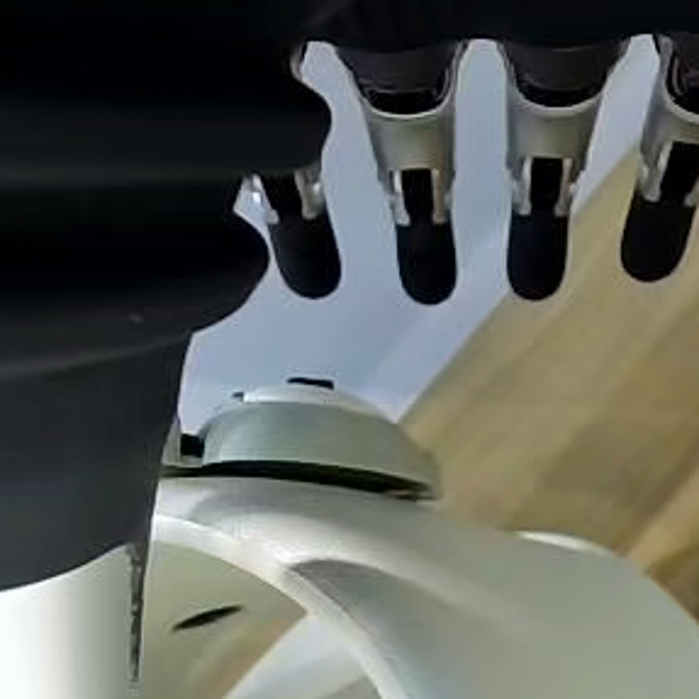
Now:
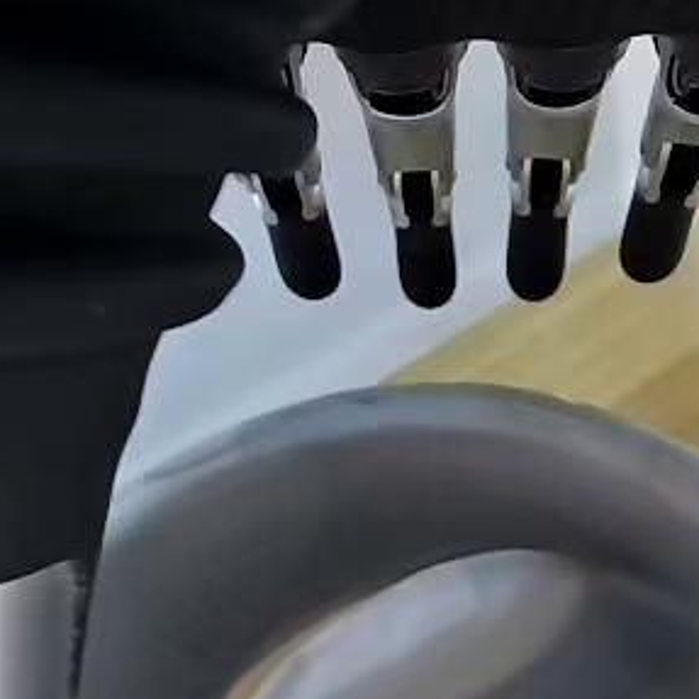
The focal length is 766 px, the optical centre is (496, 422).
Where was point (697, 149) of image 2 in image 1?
on the gripper
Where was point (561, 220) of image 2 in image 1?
on the gripper
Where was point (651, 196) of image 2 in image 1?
on the gripper
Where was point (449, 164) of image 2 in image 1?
on the gripper
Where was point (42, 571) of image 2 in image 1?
on the gripper
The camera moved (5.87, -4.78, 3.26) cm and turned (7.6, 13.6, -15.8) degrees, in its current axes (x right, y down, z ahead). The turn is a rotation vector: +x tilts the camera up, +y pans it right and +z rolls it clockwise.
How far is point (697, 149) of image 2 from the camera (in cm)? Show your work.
In image 1: it moves with the camera, so can't triangulate
Depth by eye ≈ 12.9 cm
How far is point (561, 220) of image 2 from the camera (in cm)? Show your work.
In image 1: it moves with the camera, so can't triangulate
Depth by eye ≈ 14.8 cm
